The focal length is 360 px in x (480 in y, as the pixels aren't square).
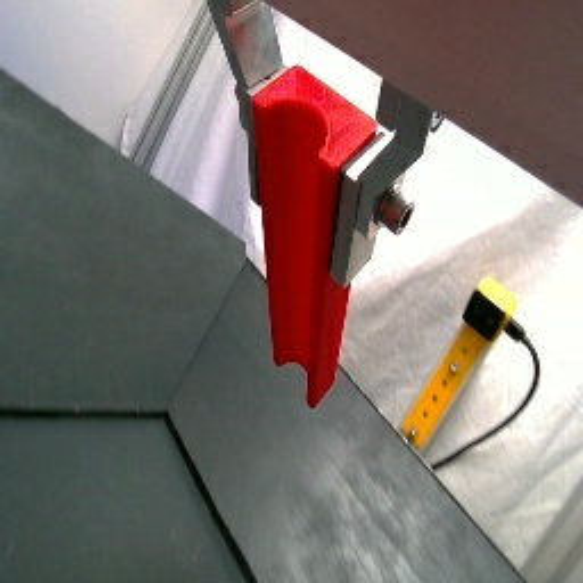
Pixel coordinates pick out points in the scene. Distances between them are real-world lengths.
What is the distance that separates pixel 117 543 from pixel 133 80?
2.830 ft

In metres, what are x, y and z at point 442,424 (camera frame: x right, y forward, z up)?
(0.217, 0.486, -0.134)

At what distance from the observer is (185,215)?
18.17 inches

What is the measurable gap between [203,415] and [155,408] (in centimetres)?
5.3

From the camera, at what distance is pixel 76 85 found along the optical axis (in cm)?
81.2

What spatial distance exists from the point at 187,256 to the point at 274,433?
19.9cm

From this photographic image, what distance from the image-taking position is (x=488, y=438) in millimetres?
444

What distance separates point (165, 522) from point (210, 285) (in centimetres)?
23.9

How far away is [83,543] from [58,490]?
3.8 cm

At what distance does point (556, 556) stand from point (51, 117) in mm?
605

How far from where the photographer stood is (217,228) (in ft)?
1.692

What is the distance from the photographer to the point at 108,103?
0.869 meters

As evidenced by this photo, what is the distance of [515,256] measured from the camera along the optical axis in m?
0.468

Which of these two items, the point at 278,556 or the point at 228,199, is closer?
the point at 278,556

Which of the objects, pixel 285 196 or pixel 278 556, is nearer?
pixel 285 196

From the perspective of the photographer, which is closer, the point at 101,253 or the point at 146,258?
the point at 101,253

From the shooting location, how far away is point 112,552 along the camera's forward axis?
0.859 feet

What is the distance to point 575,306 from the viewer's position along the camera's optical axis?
1.433ft

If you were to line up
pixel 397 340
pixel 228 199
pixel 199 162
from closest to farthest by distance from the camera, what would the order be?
pixel 397 340 < pixel 228 199 < pixel 199 162

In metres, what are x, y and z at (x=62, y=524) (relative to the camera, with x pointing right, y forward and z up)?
(-0.158, 0.251, -0.123)

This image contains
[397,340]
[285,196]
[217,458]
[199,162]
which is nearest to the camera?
[285,196]

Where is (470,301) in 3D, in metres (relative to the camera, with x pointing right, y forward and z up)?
(0.224, 0.428, -0.007)

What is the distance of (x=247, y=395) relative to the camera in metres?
0.429
